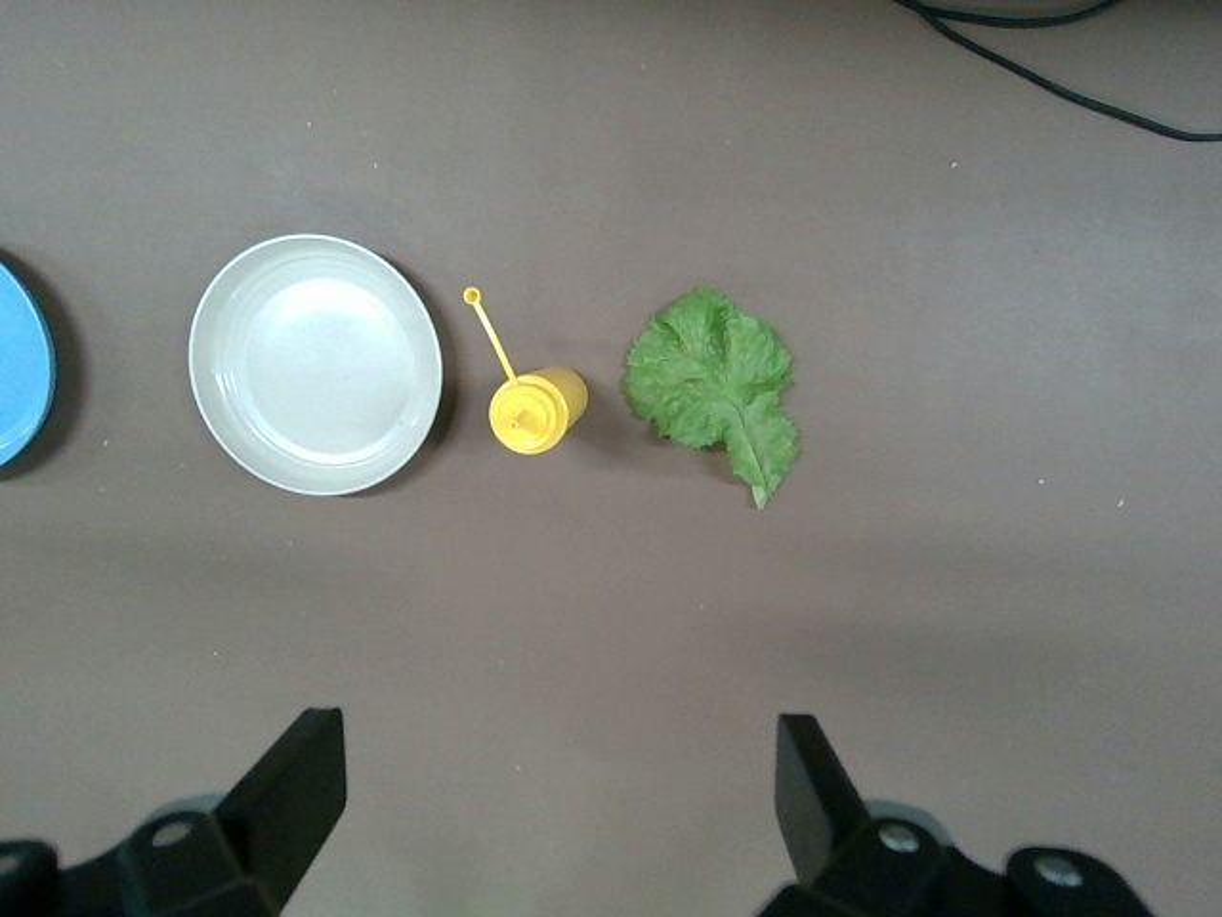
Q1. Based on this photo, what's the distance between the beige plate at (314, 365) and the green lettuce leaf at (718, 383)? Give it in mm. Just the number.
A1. 317

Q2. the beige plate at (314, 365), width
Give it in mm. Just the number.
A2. 198

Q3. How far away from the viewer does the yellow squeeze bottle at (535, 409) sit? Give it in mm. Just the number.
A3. 432

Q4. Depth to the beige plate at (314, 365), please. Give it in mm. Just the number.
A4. 581

